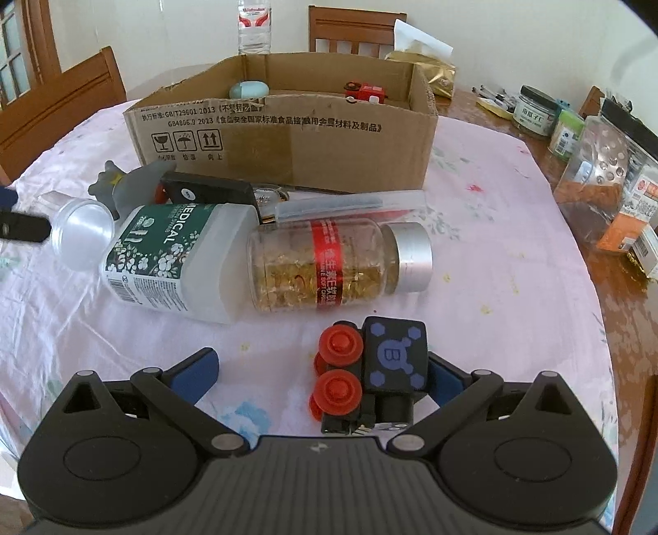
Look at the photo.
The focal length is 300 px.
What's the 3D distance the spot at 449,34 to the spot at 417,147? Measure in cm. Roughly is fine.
123 cm
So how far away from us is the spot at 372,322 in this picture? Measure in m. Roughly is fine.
0.13 m
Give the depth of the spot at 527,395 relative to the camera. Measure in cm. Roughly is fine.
7 cm
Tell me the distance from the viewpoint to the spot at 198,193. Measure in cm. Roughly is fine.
17 cm
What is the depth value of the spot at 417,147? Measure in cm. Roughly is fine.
18 cm
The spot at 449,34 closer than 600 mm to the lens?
Nope
